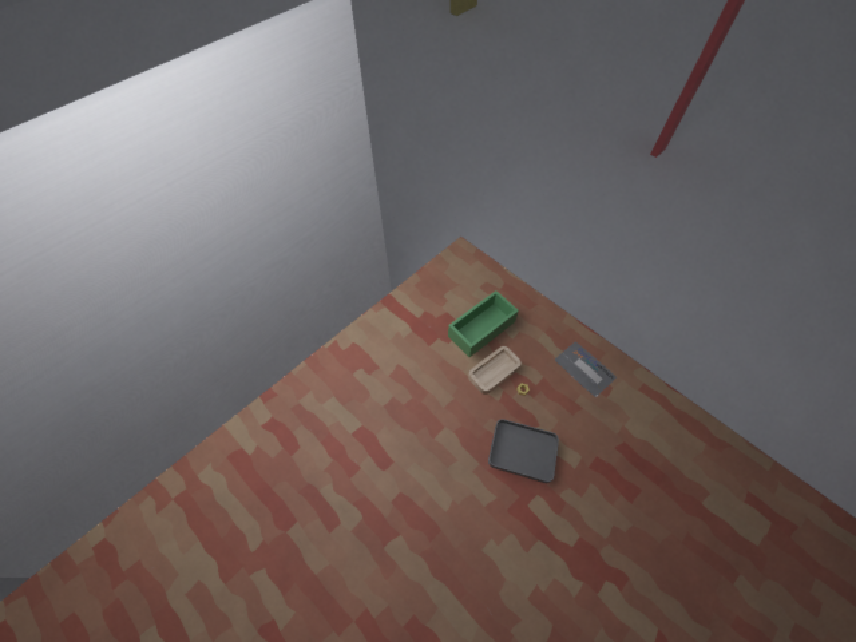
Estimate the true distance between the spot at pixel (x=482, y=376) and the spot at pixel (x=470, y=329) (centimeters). 8.9
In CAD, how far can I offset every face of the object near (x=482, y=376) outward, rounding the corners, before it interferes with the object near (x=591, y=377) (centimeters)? 6.1
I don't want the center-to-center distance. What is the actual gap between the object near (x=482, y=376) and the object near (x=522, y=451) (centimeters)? 4.8
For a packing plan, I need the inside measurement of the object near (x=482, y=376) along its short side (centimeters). 3.2
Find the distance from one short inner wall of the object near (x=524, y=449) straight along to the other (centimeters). 9.0
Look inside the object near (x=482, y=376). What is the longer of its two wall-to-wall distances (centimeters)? 6.9
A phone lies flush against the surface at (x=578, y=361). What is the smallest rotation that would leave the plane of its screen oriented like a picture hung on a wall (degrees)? 90
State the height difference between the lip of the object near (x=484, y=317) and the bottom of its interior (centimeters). 3.2
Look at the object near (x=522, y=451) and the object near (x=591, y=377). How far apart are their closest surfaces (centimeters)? 9.6
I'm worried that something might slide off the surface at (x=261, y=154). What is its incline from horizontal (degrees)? 90
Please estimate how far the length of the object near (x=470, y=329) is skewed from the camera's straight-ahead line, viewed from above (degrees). 51
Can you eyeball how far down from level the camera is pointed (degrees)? 59
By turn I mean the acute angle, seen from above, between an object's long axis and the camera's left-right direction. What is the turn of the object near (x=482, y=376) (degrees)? 38
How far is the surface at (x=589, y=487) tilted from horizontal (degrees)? 0
